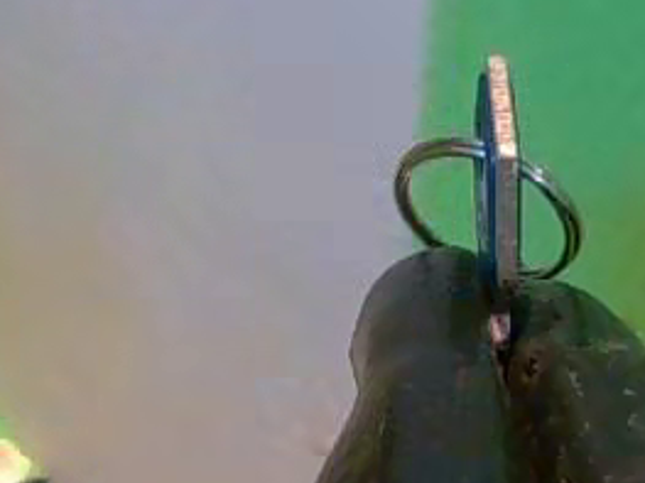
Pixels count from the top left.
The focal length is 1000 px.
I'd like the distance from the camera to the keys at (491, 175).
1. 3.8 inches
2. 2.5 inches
1
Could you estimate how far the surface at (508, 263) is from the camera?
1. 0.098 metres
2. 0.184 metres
1
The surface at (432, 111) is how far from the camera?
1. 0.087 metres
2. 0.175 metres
2
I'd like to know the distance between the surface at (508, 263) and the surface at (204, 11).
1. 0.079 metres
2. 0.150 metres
2
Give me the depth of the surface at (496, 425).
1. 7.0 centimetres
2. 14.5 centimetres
1
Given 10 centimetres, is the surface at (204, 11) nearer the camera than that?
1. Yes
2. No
2
